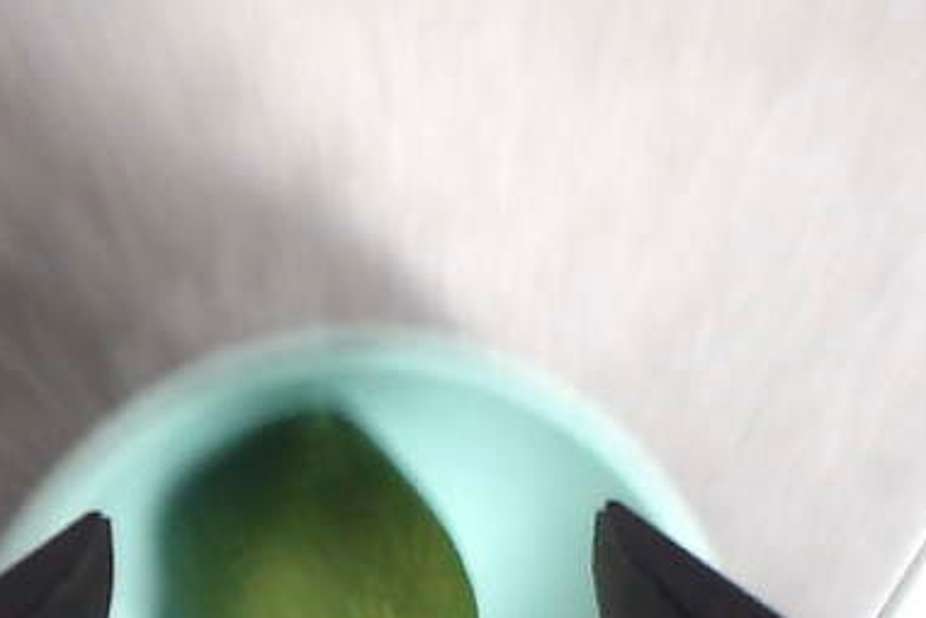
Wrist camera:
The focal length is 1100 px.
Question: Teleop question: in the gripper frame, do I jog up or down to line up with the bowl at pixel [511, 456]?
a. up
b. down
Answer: b

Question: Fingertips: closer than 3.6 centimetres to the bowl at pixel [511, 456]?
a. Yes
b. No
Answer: b

